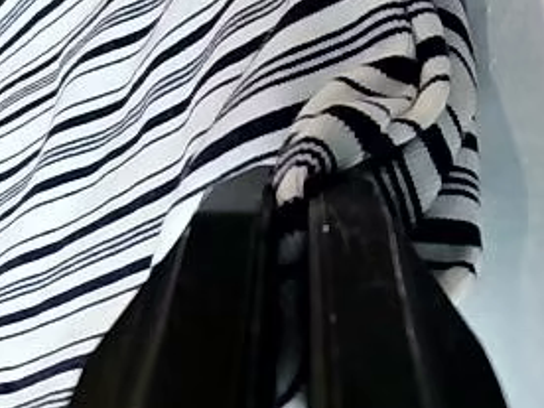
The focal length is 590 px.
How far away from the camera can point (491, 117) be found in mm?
130

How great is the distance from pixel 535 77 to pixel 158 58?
0.392ft

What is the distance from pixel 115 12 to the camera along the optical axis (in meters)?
0.224

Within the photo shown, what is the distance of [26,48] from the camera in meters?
0.265

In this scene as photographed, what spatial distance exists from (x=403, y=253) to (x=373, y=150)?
26mm

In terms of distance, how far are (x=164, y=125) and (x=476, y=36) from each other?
0.091 meters

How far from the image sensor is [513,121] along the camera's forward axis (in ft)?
0.414

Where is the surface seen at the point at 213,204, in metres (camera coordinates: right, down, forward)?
(-0.008, 0.000, 0.079)

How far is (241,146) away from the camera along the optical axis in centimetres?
12.5

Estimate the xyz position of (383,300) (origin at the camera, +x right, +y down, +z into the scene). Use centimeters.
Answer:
(1.2, 1.0, 6.3)

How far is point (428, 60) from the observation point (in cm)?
10.2

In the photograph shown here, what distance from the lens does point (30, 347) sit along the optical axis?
19.8cm

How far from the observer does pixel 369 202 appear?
0.076 m

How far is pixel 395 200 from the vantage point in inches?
3.57

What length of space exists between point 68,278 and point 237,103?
0.295ft

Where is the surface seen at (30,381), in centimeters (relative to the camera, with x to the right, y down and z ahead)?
(-7.4, 5.4, 19.5)

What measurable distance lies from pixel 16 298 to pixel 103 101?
2.80 inches
